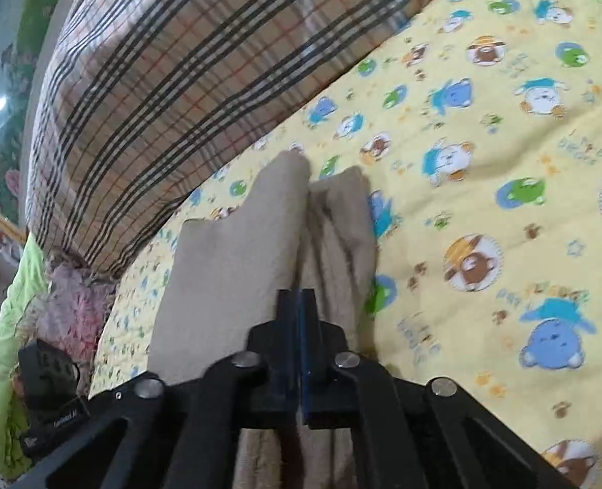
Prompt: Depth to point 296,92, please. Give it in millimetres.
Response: Roughly 328 millimetres.

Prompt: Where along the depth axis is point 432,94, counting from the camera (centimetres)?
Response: It's roughly 19.5 centimetres from the lens.

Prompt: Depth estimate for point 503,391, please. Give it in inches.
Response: I'd estimate 4.0 inches.

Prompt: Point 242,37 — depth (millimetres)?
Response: Looks like 280 millimetres.

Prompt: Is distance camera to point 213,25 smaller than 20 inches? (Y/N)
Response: Y

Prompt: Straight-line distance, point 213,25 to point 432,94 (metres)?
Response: Around 0.239 metres, point to point.

